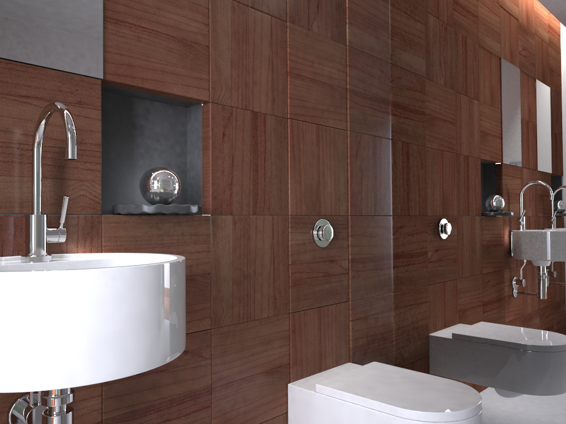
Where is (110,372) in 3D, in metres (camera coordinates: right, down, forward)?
(-0.25, 0.24, 0.72)

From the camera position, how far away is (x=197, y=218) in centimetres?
134

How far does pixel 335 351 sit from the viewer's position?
5.74 ft

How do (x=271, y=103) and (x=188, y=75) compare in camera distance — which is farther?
(x=271, y=103)

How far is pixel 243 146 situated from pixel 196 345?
0.59 m

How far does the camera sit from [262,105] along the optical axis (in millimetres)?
1525

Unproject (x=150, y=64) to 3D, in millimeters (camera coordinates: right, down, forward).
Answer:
(-337, -376, 1247)

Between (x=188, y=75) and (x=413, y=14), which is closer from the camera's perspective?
(x=188, y=75)

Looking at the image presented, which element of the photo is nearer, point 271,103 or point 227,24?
point 227,24

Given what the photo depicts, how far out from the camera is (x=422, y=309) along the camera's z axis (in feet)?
6.34

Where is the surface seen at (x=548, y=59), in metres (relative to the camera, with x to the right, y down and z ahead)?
(0.88, -0.51, 1.62)

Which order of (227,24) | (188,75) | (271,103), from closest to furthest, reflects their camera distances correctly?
(188,75) → (227,24) → (271,103)

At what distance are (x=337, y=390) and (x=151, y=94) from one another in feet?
3.25

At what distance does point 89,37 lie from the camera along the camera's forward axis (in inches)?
44.4

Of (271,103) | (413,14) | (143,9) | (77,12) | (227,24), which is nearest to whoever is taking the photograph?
(77,12)

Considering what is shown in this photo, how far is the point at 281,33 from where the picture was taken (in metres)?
1.59

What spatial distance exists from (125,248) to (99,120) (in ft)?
1.01

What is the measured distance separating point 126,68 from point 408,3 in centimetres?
129

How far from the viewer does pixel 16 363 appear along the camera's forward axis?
0.68m

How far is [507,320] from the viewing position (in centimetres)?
171

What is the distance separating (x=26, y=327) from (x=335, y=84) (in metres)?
1.38

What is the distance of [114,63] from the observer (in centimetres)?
118

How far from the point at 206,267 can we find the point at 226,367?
0.98 feet
